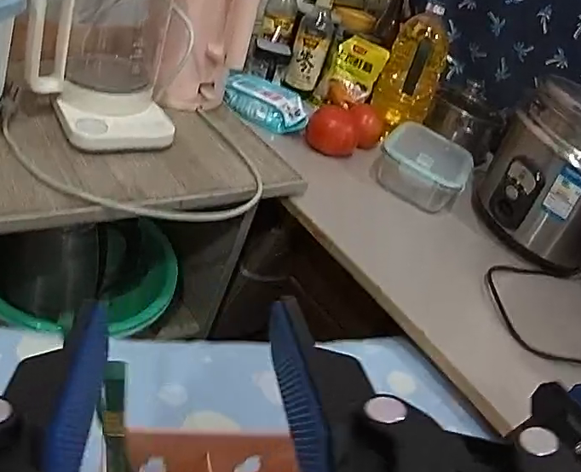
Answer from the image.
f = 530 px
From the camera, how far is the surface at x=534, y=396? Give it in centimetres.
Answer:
20.8 cm
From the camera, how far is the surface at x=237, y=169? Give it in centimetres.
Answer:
67.8 cm
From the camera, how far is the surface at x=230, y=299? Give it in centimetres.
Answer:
98.5 cm
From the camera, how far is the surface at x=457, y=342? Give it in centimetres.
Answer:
59.3 cm
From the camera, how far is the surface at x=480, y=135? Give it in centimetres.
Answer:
98.4 cm
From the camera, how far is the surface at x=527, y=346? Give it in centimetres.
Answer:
62.4 cm
